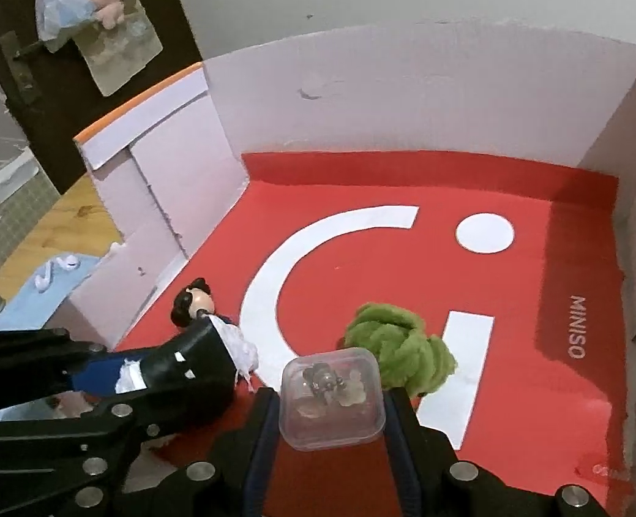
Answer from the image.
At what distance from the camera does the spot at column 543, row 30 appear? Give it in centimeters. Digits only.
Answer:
13.5
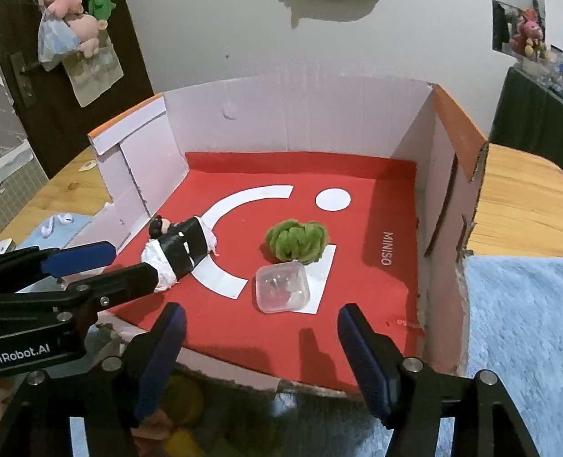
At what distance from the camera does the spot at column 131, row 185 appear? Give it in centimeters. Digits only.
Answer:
25.2
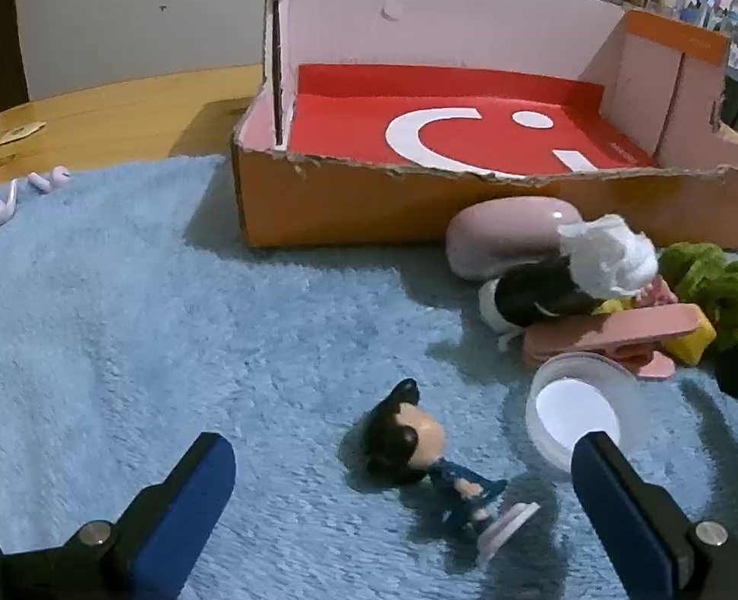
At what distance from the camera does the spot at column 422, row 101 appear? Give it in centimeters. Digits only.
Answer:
33.7
